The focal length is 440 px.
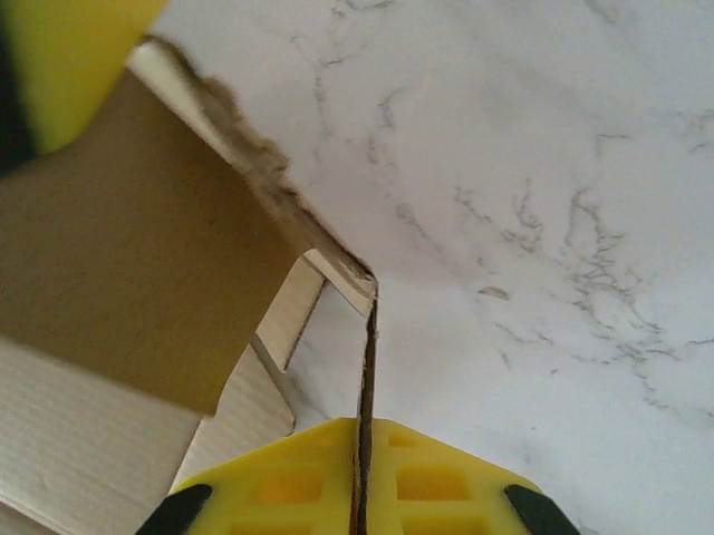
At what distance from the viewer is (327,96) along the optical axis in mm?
215

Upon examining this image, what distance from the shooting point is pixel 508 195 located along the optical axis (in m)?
0.209

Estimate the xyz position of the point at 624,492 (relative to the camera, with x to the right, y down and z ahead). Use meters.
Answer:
(0.132, 0.109, 0.214)

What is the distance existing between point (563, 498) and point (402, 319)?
121mm

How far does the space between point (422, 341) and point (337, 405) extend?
0.181 ft

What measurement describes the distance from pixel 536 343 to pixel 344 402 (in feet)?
0.329

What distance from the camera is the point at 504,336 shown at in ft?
0.705

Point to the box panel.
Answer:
[134, 246]

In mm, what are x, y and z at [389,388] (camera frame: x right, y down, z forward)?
(17, 60, 223)

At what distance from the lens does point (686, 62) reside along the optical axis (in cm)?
19.6

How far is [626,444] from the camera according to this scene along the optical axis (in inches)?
8.36

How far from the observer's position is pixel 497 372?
21.7 centimetres

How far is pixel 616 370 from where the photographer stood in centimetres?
21.0

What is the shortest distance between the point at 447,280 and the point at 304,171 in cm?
9.0

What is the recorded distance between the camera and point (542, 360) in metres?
0.214
